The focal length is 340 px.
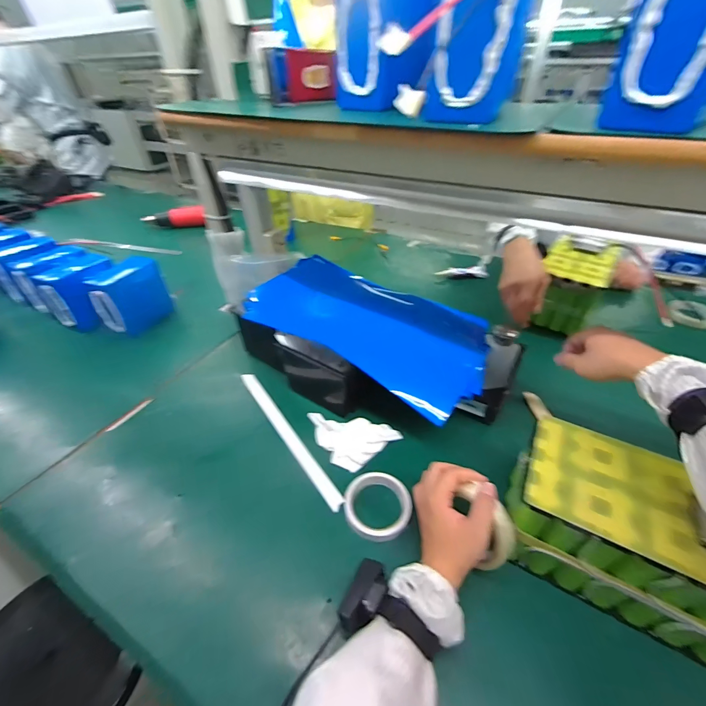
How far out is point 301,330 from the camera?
2.045 ft

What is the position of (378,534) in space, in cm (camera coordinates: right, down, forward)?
(3.4, 24.3, 45.0)

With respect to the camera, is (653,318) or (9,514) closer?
(9,514)

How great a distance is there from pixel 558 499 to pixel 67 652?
0.85 meters

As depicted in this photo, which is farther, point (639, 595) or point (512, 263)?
point (512, 263)

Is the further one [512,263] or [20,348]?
[20,348]

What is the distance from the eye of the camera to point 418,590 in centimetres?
34.5

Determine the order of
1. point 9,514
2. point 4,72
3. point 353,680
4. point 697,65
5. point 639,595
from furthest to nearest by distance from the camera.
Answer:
point 4,72 → point 9,514 → point 639,595 → point 353,680 → point 697,65

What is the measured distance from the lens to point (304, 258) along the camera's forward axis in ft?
2.51

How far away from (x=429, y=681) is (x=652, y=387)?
0.37 m

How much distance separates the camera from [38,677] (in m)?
0.57

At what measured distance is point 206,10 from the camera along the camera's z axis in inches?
20.39

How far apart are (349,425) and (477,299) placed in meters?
0.57

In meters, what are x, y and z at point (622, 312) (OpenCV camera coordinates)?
(0.744, -0.111, 0.932)

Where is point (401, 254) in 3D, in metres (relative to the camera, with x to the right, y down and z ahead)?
(0.159, -0.326, 1.114)

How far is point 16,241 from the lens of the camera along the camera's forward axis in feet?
3.27

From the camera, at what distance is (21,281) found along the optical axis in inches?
32.98

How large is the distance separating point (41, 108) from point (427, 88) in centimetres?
247.7

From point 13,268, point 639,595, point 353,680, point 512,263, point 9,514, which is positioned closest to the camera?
point 353,680

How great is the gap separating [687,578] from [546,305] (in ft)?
1.87

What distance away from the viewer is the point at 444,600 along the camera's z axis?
0.34m

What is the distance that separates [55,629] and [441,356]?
0.91 meters

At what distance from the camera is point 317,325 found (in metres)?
0.64
